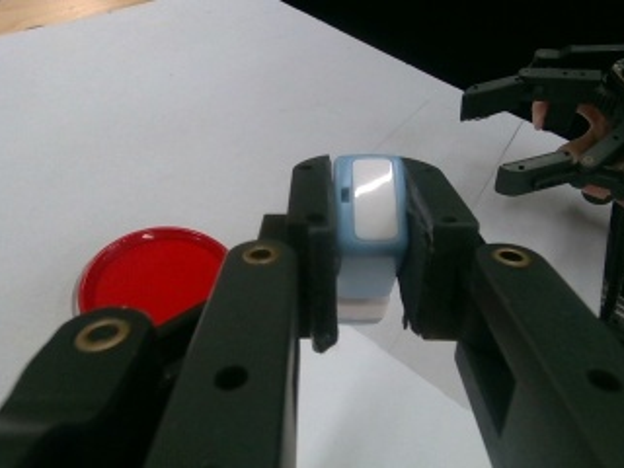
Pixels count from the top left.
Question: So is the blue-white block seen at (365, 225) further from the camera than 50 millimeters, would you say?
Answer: Yes

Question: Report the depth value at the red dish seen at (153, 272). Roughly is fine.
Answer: Roughly 218 millimeters

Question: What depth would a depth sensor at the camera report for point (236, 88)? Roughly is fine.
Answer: Roughly 371 millimeters

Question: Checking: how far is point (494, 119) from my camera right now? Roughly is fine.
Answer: Roughly 431 millimeters

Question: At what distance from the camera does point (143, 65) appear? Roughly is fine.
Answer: Roughly 364 millimeters

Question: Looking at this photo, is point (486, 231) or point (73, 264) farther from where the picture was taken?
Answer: Point (486, 231)

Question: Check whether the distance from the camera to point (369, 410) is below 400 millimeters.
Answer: Yes

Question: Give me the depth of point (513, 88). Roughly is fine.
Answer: Roughly 280 millimeters

